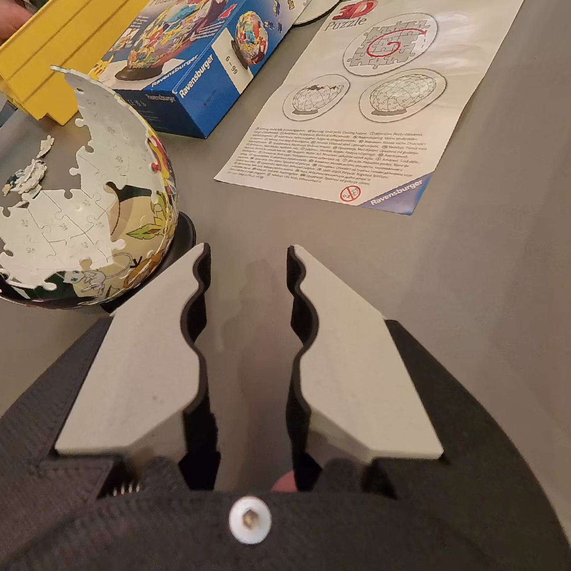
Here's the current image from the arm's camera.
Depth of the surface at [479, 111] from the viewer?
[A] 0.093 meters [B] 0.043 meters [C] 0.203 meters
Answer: C
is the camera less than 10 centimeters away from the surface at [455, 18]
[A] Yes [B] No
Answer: B
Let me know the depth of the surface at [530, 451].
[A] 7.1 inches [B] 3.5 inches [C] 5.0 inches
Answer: C
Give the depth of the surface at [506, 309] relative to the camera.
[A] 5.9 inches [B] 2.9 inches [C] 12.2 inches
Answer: A
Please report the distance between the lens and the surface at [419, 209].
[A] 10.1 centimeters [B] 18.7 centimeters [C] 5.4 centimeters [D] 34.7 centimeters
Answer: B
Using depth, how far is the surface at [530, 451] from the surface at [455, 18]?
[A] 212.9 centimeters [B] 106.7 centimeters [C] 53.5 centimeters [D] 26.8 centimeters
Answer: D
